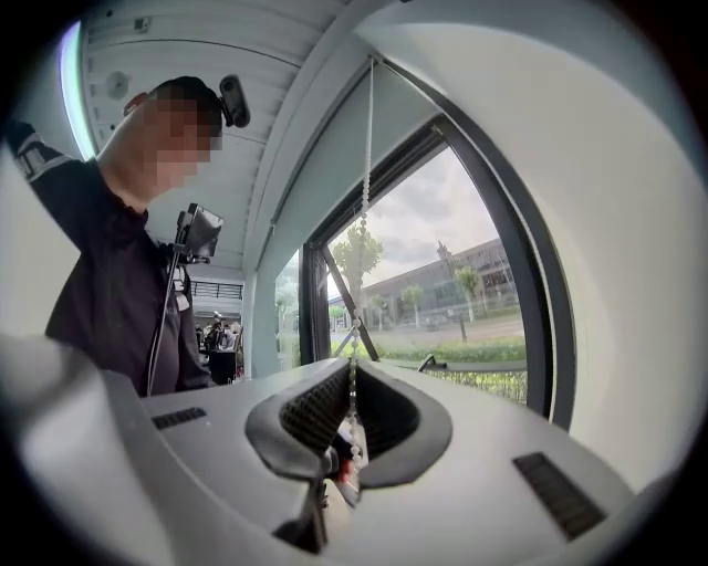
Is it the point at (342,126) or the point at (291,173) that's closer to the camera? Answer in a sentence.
That's the point at (342,126).
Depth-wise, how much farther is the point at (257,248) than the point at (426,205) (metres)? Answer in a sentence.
The gap is 1.94 m.
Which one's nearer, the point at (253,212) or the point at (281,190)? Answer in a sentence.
The point at (281,190) is nearer.
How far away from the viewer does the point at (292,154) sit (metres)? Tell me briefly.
Somewhere near 1.08 m.
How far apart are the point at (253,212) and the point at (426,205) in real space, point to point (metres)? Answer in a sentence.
They're about 2.10 m apart.
